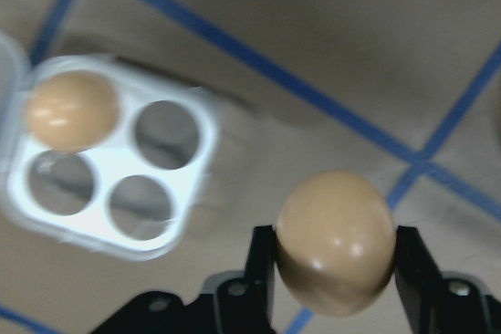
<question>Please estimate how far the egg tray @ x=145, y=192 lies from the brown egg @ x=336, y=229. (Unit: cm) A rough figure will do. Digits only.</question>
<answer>17</answer>
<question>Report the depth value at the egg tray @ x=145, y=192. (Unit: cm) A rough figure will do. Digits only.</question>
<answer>26</answer>
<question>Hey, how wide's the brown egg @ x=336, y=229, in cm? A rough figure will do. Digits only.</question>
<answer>4</answer>
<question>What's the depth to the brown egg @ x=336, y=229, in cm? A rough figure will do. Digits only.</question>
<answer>13</answer>
